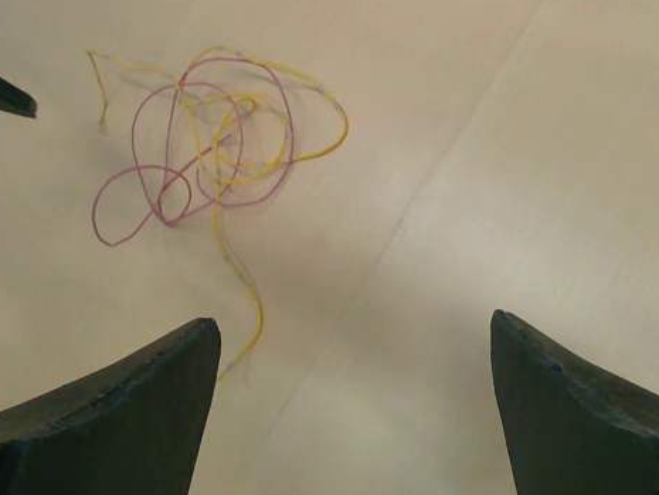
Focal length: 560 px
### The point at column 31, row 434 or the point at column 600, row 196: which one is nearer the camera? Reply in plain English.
The point at column 31, row 434, it seems.

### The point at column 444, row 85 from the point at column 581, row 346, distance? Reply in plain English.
I get 12.7 cm.

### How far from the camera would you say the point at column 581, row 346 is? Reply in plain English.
19.3 cm from the camera.

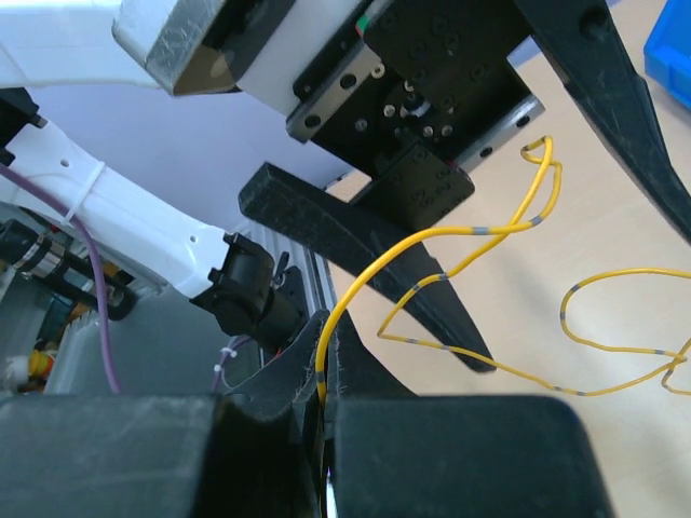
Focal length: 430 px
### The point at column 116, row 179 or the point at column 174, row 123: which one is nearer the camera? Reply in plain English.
The point at column 116, row 179, it seems.

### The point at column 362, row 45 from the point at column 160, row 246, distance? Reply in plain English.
I get 30.6 cm.

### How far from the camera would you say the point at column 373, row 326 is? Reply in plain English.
47.1 cm from the camera.

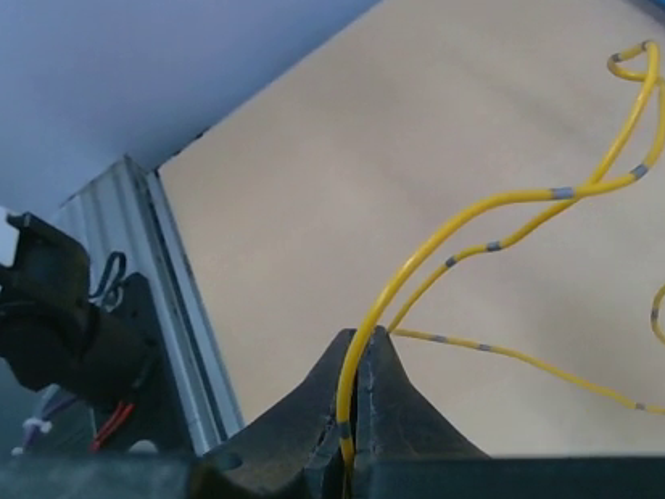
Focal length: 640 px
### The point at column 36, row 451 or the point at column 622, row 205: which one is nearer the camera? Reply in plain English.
The point at column 622, row 205, it seems.

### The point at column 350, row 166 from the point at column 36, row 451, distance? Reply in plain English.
I get 33.4 cm.

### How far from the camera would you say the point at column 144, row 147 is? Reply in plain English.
71.9 cm from the camera.

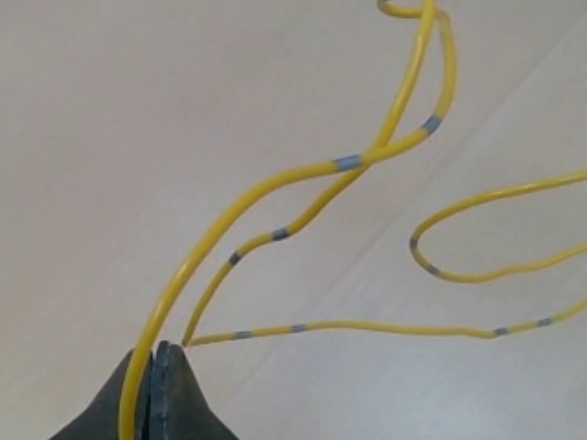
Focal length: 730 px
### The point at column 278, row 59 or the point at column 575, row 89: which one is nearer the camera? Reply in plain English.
The point at column 575, row 89, it seems.

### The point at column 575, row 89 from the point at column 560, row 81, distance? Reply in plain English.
I get 0.6 cm.

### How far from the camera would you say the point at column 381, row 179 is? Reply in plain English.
26.1 cm from the camera.

